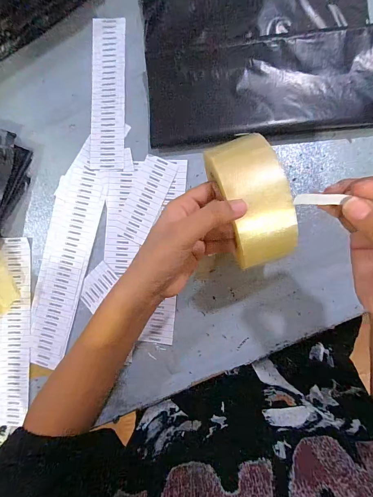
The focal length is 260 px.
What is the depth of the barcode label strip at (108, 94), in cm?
34.4
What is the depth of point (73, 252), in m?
0.335
